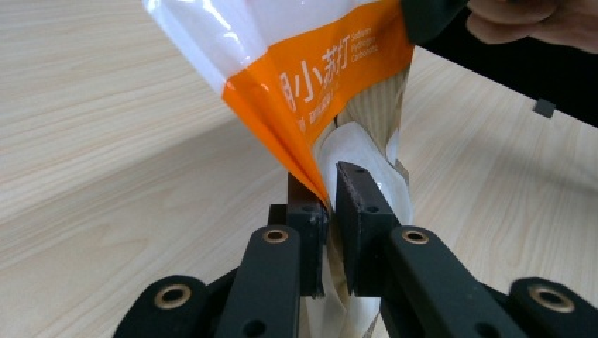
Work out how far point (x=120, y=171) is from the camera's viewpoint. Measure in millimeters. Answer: 193mm
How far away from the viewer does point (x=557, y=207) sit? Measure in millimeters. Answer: 250mm
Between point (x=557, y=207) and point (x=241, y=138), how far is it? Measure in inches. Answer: 10.4in
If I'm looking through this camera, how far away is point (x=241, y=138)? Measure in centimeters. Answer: 23.5cm
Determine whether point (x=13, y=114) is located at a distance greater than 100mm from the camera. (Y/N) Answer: Y
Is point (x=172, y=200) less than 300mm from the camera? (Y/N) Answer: Y
